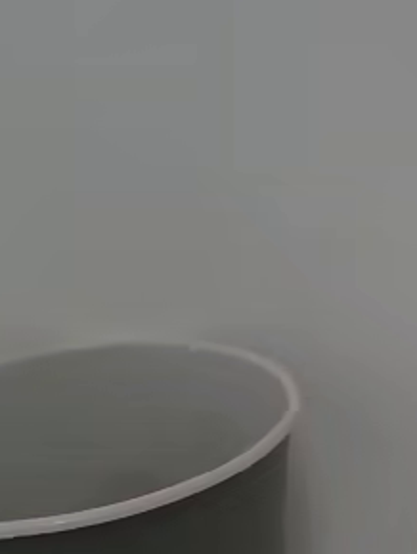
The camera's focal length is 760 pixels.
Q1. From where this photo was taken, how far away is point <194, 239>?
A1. 41.6 centimeters, roughly.

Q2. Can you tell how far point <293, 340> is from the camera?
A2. Maybe 42.2 centimeters.

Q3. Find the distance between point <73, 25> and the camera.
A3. Roughly 40.0 centimeters.

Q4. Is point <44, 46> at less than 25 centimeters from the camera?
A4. nope

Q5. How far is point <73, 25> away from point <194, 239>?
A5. approx 11.7 centimeters

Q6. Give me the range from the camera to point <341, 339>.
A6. Looks like 41.8 centimeters.

